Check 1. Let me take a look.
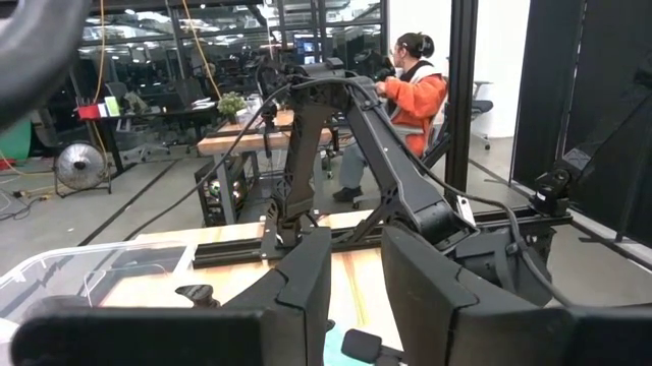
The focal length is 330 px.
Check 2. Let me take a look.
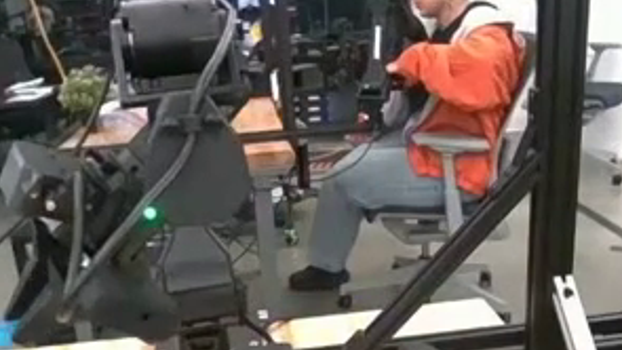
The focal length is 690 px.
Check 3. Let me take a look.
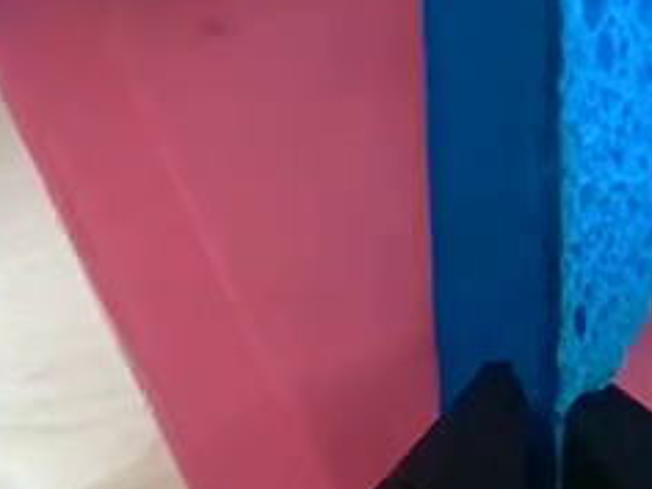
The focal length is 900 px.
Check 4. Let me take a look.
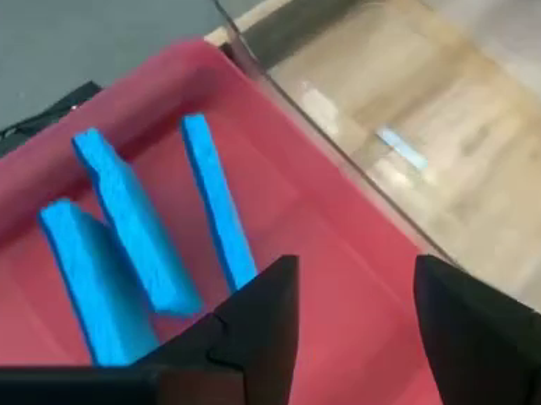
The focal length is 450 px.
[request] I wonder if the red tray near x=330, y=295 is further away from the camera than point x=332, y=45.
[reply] nope
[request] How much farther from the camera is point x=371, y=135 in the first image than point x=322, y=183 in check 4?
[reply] 0.114m
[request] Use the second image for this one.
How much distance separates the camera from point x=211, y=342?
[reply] 0.662m
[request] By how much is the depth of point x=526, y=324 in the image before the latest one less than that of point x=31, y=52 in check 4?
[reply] 1.297m
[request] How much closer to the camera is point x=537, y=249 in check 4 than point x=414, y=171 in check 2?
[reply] 1.980m
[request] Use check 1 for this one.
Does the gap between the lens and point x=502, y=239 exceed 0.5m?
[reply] nope
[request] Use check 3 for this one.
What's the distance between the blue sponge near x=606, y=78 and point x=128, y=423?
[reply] 0.114m
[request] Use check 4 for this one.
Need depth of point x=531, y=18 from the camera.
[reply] 0.334m
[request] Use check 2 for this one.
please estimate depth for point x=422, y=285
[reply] 0.675m
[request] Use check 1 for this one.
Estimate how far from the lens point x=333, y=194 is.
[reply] 2.771m
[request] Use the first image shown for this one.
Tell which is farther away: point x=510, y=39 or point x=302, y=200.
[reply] point x=510, y=39
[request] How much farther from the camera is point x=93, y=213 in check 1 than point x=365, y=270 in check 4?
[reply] 2.831m
